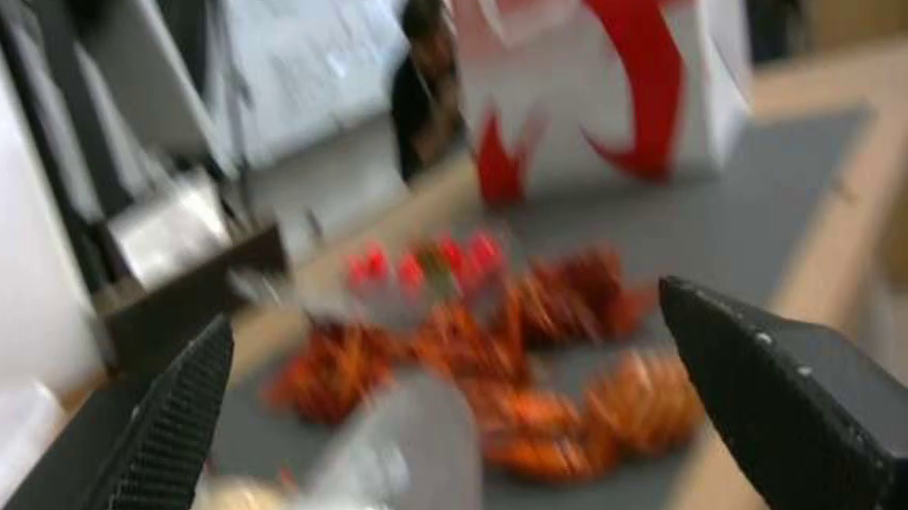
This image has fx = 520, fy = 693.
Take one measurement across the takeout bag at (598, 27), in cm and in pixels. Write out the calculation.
True size ≈ 32.8 cm
Edges: (459, 46), (743, 8)
Size in the image = sqrt((743 - 459)^2 + (46 - 8)^2) = 287 px
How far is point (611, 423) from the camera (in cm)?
24.6
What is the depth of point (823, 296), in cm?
30.6
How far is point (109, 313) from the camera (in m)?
0.556
